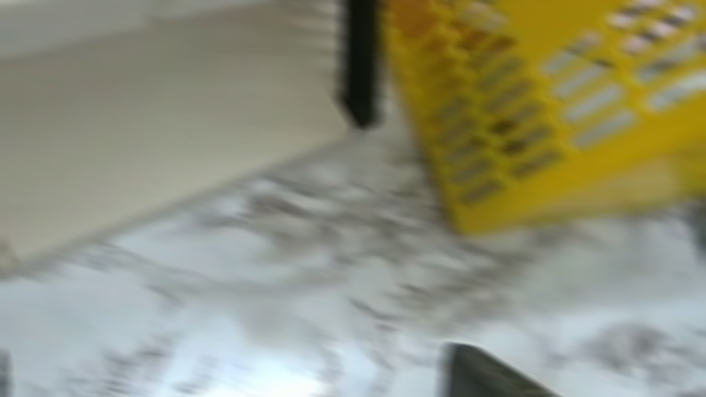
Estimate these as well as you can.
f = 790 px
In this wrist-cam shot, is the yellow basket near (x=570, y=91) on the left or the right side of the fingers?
Right
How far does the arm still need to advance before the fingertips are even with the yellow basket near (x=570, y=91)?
0.260 m
